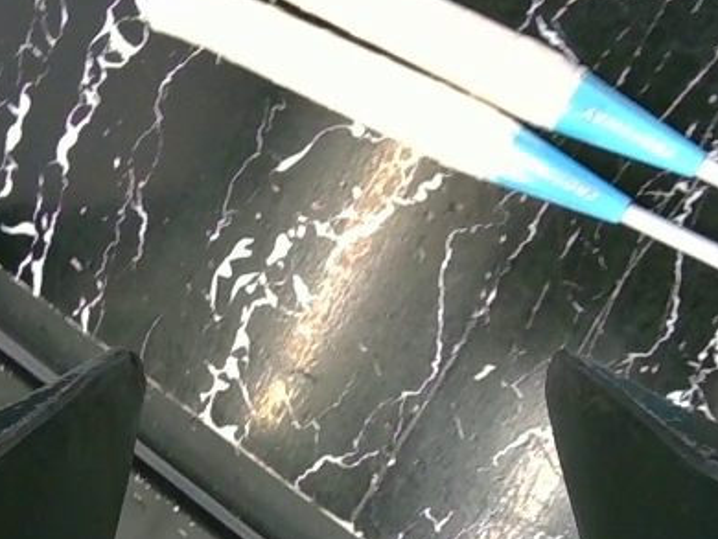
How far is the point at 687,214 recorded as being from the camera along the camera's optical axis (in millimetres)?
252

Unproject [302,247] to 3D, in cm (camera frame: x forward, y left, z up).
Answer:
(30.4, 2.4, 0.9)

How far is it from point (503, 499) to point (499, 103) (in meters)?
0.150

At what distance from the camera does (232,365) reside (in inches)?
12.57

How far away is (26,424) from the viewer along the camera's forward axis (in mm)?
101

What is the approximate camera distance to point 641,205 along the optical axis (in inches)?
10.13

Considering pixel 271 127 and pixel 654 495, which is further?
pixel 271 127

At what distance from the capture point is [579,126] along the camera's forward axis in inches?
9.64

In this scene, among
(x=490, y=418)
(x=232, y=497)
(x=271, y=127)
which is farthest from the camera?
(x=232, y=497)

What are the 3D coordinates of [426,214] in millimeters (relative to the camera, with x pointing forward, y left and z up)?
(285, -26, 22)

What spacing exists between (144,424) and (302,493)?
0.305 ft

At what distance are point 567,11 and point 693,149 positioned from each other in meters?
0.069

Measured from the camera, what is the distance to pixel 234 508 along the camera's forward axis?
331mm

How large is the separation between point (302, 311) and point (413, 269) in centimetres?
5.2

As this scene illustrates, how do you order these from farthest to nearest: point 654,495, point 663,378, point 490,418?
point 490,418 > point 663,378 > point 654,495

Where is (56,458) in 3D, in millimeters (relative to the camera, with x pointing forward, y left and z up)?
(107, 46, -29)

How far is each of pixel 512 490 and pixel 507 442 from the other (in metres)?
0.019

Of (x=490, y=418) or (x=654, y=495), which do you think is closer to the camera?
(x=654, y=495)

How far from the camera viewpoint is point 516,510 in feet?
0.914

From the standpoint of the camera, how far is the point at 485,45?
25.0cm

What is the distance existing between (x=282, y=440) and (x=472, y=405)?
0.282 feet

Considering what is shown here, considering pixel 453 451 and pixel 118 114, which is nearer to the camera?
pixel 453 451

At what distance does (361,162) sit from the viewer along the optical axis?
29.3cm
